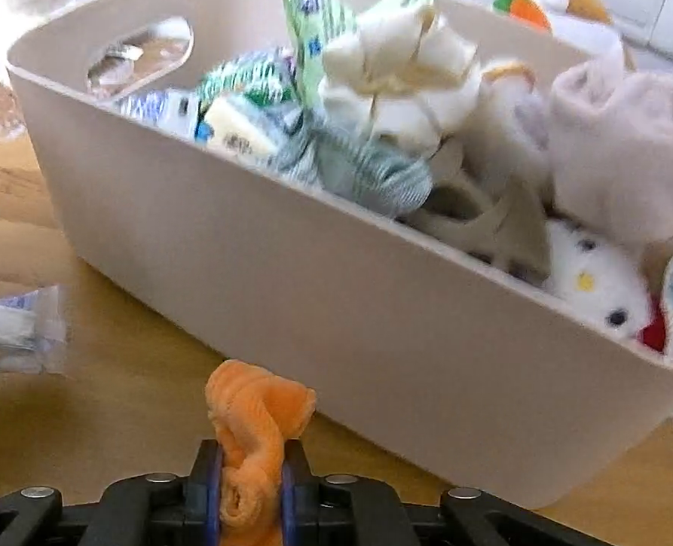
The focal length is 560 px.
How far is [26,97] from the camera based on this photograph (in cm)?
18.1

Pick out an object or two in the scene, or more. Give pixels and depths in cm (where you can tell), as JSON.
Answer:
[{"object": "rolled orange sock", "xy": [256, 437]}, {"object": "beige basket", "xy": [256, 279], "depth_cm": 17.8}]

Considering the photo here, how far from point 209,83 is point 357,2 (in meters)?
0.102

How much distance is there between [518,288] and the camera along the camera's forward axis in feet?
0.415

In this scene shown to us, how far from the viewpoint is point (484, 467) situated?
0.176 metres

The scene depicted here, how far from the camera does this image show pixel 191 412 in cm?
21.5

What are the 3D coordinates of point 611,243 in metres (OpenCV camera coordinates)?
(0.102, -0.012, 0.189)

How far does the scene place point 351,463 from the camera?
0.677 ft

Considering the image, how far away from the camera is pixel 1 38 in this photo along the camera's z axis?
13.67 inches

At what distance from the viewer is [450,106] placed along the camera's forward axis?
195mm

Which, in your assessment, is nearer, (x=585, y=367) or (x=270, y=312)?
(x=585, y=367)

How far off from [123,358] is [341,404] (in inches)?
3.94

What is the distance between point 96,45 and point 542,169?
0.664 feet

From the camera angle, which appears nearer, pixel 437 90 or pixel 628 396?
pixel 628 396

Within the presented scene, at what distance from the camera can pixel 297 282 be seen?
0.165m

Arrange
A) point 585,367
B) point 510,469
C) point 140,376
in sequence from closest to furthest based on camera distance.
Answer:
point 585,367 → point 510,469 → point 140,376

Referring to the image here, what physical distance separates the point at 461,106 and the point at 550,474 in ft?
0.426

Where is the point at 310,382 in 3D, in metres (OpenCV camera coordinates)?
(-0.009, 0.039, 0.199)
